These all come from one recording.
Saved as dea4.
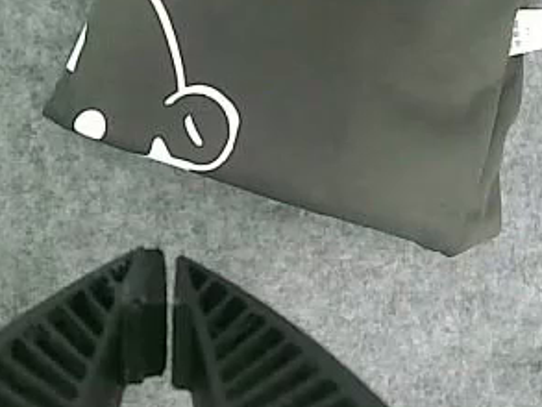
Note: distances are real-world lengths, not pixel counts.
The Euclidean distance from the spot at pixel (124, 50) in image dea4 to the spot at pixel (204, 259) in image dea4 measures 0.08 m.
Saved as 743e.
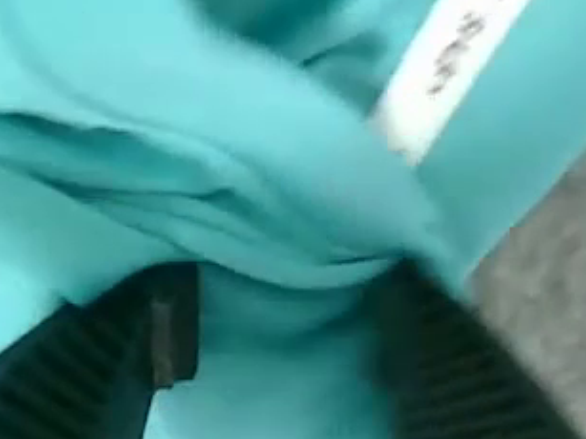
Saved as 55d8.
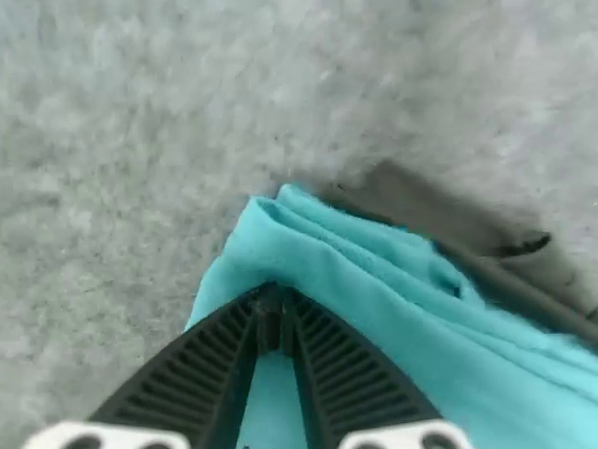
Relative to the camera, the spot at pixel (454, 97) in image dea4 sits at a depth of 0.28 m.
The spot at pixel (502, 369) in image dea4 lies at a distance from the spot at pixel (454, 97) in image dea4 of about 0.11 m.
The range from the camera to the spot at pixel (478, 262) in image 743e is 0.13 m.
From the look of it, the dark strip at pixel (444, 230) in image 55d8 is 0.13 m from the camera.
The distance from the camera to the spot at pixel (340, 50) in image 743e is 0.10 m.
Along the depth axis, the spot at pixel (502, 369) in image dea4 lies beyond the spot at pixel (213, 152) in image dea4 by 0.06 m.
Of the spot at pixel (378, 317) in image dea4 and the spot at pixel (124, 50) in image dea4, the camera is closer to the spot at pixel (124, 50) in image dea4.
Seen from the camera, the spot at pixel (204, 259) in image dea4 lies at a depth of 0.29 m.
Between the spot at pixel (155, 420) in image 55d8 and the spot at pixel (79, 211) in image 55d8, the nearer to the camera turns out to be the spot at pixel (155, 420) in image 55d8.
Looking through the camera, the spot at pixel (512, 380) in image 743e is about 0.10 m away.
